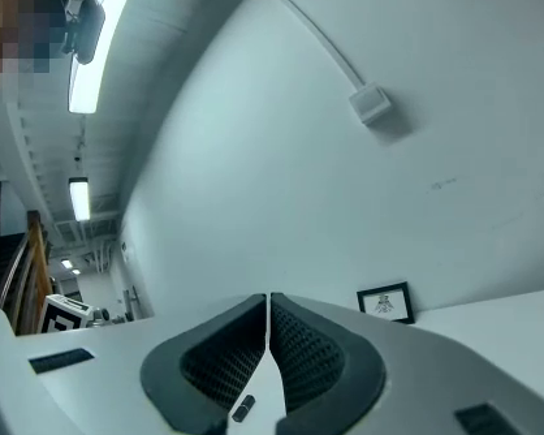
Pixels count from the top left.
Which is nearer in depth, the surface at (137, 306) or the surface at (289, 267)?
The surface at (289, 267) is in front.

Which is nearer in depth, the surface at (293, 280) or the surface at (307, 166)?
The surface at (307, 166) is in front.

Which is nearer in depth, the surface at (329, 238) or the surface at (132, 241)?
The surface at (329, 238) is in front.

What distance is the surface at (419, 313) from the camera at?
About 45.9 cm from the camera.

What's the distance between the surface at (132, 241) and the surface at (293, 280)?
It's about 254.4 cm.

